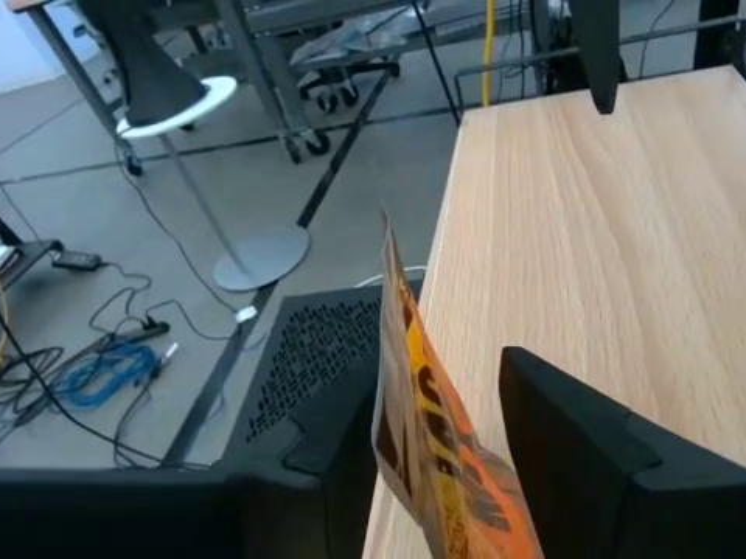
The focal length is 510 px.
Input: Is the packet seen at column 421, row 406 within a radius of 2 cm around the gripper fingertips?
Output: Yes
